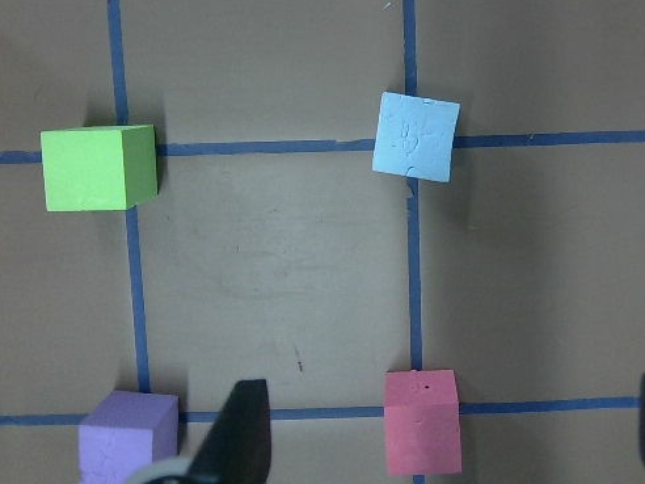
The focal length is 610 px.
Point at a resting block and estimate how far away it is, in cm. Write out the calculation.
Pixel: (98, 168)
Edges: (97, 128), (101, 209)
Size in the image = sqrt((101 - 97)^2 + (209 - 128)^2) = 81 px
Physical size ≈ 6.1 cm
Depth = focal length * physical size / size in the image = 610 * 6.1 / 81 = 45.9 cm
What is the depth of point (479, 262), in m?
0.529
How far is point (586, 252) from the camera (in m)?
0.528
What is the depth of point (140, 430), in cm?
49.0
